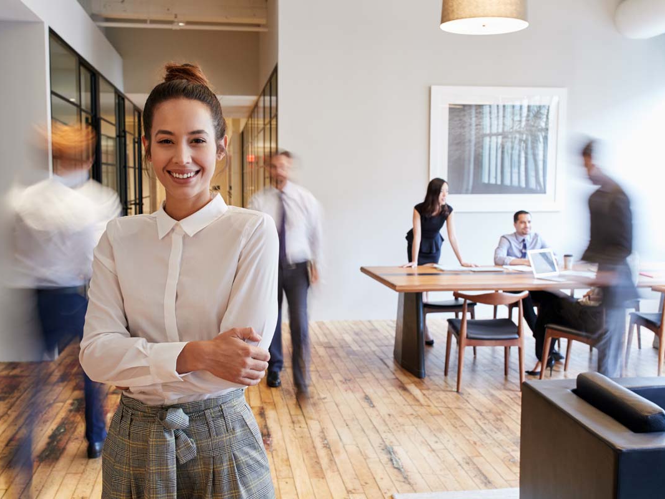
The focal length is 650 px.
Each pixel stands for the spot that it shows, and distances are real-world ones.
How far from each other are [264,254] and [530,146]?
692 cm

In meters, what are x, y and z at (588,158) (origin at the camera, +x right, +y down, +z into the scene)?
(1.62, -0.58, 4.17)

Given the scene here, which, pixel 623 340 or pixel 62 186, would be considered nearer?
pixel 62 186

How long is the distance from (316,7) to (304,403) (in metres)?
4.64

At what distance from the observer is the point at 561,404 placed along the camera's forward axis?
2389mm

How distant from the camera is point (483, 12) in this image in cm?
402

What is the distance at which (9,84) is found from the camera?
5343 millimetres

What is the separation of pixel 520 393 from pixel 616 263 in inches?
50.3

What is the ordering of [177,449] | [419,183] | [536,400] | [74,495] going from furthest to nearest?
[419,183], [74,495], [536,400], [177,449]

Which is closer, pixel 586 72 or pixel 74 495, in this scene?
pixel 74 495

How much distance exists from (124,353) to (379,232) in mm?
6407

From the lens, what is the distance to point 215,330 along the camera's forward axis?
1219 millimetres

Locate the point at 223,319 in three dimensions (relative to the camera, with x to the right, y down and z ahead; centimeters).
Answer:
(-20, 13, 119)

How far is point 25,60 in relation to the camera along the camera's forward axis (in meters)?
5.38

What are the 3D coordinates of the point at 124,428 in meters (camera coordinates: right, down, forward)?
(-0.40, 0.35, 1.25)

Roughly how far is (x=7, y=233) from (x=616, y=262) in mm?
4621

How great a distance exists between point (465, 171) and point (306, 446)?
15.0 feet

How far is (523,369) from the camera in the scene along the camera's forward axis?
4.85 meters

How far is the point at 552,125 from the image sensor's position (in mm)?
7642

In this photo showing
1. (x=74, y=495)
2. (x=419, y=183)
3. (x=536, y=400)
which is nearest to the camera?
(x=536, y=400)

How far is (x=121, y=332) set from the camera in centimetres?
121

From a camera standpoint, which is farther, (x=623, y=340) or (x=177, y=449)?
(x=623, y=340)

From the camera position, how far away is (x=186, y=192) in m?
1.22
